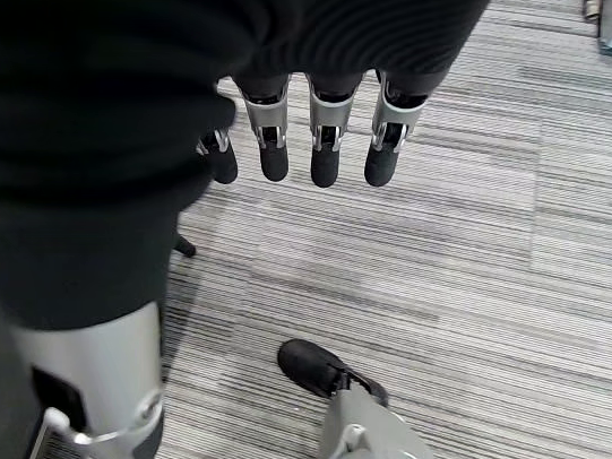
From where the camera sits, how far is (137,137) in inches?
3.35

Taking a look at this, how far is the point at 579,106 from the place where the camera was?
0.693m

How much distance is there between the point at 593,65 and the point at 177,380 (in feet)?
3.161

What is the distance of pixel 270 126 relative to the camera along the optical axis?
0.635ft

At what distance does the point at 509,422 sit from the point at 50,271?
0.627 meters

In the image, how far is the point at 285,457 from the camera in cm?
51.7

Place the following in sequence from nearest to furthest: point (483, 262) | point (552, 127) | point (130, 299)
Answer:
point (130, 299) → point (483, 262) → point (552, 127)

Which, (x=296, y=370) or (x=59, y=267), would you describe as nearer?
(x=59, y=267)

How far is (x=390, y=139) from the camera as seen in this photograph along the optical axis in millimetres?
186

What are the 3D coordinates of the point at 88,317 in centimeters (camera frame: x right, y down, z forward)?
(-6.7, 2.7, 10.7)

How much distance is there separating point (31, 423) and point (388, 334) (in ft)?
1.555

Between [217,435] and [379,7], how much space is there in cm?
60.3

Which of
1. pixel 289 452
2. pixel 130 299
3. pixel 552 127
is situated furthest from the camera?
pixel 552 127

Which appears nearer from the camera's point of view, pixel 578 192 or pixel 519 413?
pixel 519 413

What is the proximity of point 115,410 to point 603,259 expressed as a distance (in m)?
0.728

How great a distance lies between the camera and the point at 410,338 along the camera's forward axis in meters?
0.568

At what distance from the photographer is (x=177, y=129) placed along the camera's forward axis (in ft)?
0.297

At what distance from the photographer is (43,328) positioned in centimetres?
10.6

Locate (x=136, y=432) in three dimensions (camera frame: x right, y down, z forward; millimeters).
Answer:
(-68, 81, 134)

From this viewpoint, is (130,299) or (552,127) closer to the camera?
(130,299)

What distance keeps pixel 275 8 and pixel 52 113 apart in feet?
0.186

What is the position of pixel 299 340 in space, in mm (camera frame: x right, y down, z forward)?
(-11, 182, 568)

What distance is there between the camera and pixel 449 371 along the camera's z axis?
0.546 metres
